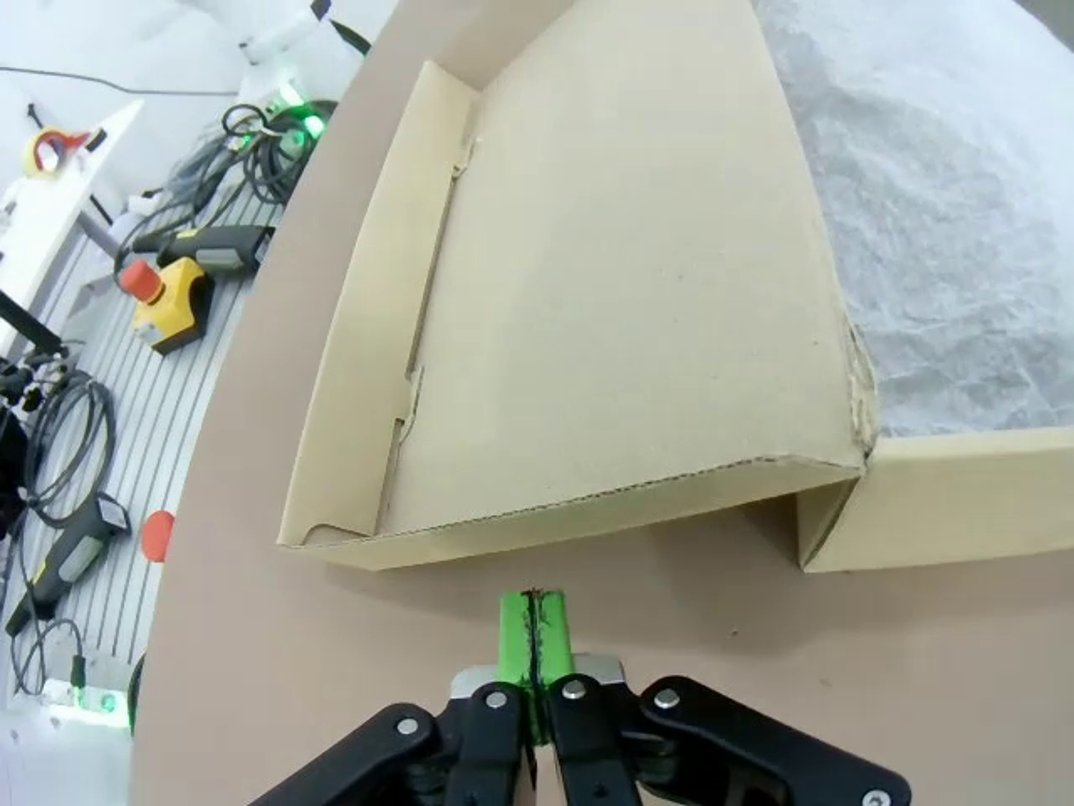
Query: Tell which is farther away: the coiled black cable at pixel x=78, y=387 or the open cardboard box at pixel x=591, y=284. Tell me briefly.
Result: The coiled black cable, I'd say.
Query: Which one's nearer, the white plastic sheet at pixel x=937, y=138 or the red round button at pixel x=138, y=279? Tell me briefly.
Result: The white plastic sheet, it seems.
